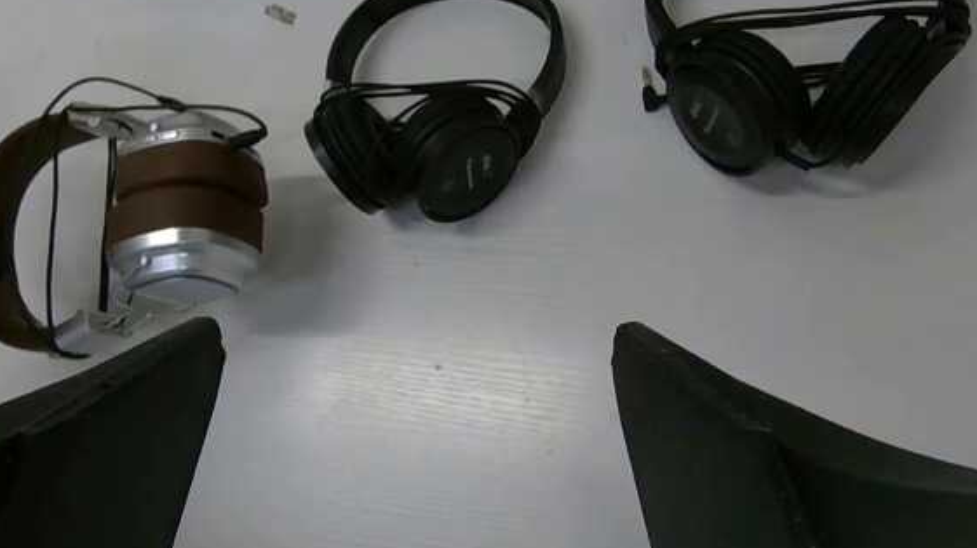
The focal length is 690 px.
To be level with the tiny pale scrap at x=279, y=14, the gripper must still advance 370 millimetres.
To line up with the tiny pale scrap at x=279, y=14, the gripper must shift left.
